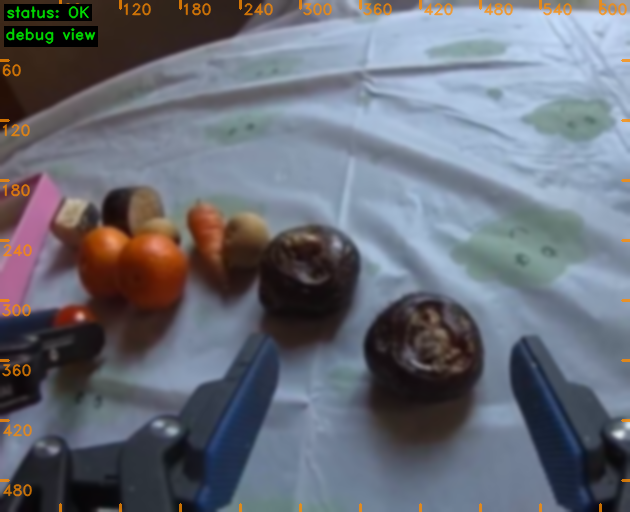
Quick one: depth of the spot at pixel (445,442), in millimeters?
143
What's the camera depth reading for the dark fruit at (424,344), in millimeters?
148
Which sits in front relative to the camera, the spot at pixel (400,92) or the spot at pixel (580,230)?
spot at pixel (580,230)
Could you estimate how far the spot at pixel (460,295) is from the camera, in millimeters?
181
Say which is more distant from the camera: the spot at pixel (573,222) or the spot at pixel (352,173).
spot at pixel (352,173)
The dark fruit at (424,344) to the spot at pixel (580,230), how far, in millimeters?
105
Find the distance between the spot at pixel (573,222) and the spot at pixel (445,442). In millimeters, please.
125
